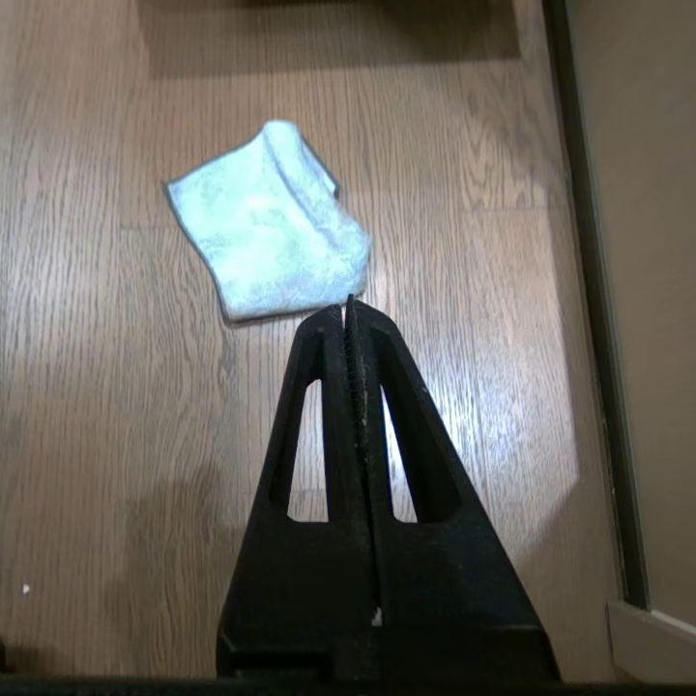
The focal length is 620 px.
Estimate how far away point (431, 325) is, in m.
0.663
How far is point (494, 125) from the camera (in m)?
0.706
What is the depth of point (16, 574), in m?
0.622
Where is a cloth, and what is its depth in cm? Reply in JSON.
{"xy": [281, 245], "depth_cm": 65.8}
